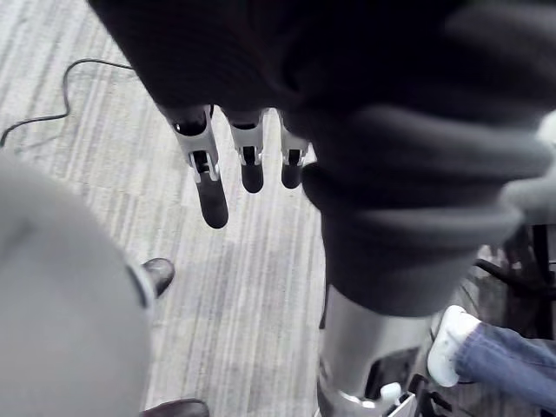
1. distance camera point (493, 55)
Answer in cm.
Somewhere near 4 centimetres.
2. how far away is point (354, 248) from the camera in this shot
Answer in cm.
Around 7 centimetres.
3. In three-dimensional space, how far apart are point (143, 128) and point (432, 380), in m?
~1.04 metres
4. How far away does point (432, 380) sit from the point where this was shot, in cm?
Its depth is about 80 centimetres.
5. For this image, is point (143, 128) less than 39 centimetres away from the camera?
no
